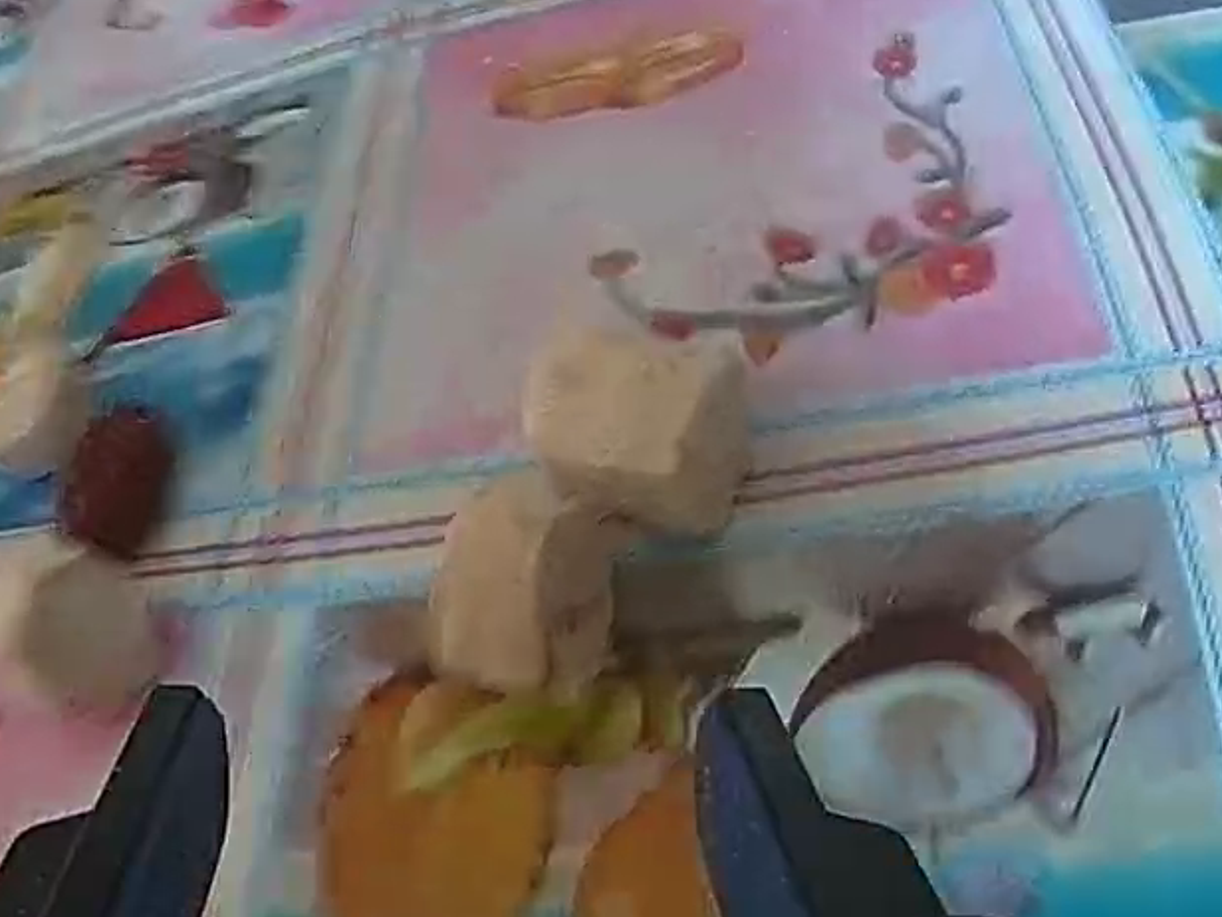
Prompt: In a horizontally mirrored copy of this shot, the pale fruit chunk located at (60, 610) sits on which side of the tan chunk located at (633, 421), right or left?
Response: Right.

Prompt: If something struck the pale fruit chunk located at (60, 610) on its left as seen in the photo, would the pale fruit chunk located at (60, 610) move toward the middle or the edge of the frame?
Response: The middle.

